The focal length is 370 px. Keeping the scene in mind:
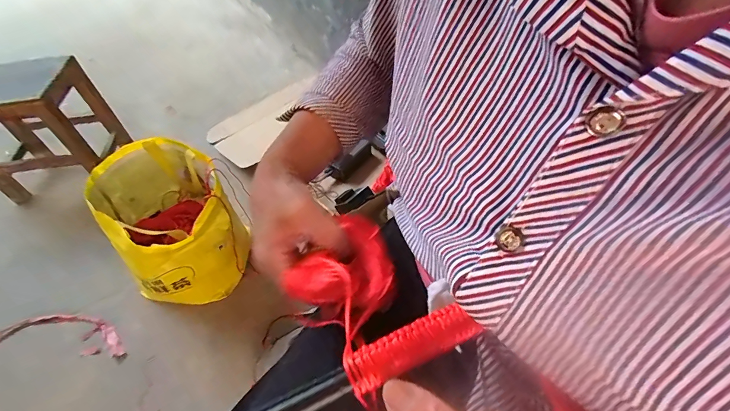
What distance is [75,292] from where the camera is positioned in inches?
42.15

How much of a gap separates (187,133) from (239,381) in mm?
881

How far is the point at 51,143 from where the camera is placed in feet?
3.428

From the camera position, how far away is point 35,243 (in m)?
0.993

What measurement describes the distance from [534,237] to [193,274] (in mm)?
642

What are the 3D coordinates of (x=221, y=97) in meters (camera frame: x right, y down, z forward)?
(-0.520, -0.389, 1.315)

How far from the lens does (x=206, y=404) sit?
64.5 cm

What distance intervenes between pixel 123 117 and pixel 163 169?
0.391 m

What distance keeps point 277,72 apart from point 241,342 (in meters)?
0.931

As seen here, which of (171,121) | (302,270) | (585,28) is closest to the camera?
(585,28)

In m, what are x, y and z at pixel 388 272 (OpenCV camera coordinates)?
(0.019, 0.056, 0.307)

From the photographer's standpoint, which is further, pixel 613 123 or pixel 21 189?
pixel 21 189

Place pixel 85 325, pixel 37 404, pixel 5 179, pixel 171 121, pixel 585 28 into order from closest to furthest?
pixel 585 28, pixel 37 404, pixel 85 325, pixel 5 179, pixel 171 121

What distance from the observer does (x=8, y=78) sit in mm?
846

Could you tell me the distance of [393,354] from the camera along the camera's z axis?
0.215 meters

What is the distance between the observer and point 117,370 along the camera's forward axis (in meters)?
0.676

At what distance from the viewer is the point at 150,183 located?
0.762m

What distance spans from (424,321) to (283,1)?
3.965 feet

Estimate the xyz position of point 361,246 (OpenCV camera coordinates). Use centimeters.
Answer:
(-0.4, 3.6, 33.0)

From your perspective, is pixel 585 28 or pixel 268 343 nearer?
pixel 585 28

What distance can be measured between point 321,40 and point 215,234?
73.3cm

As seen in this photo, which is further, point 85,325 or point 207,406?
point 85,325

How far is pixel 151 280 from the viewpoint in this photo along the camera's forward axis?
629mm
